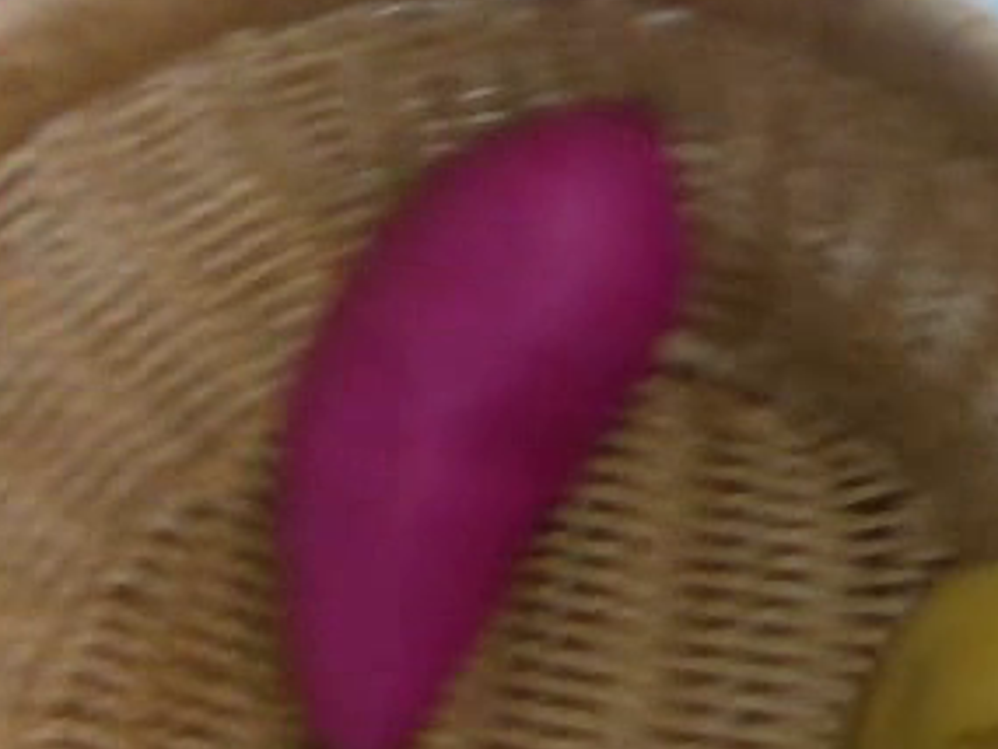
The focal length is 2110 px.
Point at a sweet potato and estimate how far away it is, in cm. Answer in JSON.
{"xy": [463, 411], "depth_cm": 33.2}
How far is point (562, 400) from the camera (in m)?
0.34
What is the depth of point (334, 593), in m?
0.34
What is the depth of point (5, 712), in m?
0.37
